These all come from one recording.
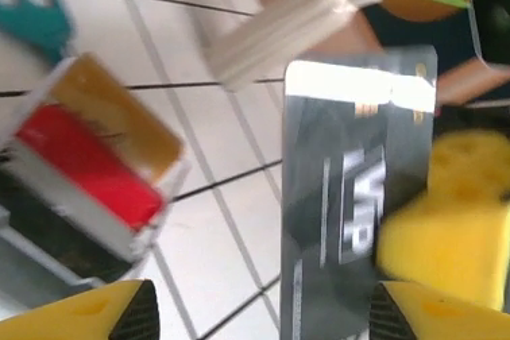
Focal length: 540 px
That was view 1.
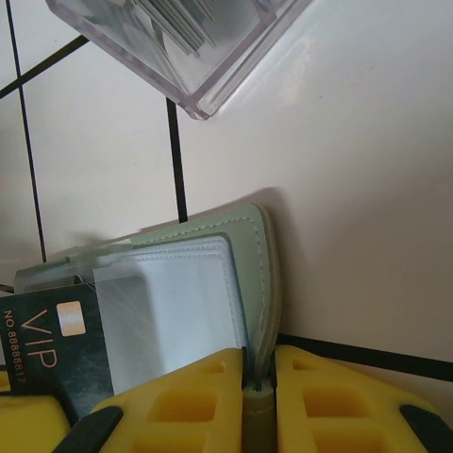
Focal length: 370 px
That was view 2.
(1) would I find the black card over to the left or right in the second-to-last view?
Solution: right
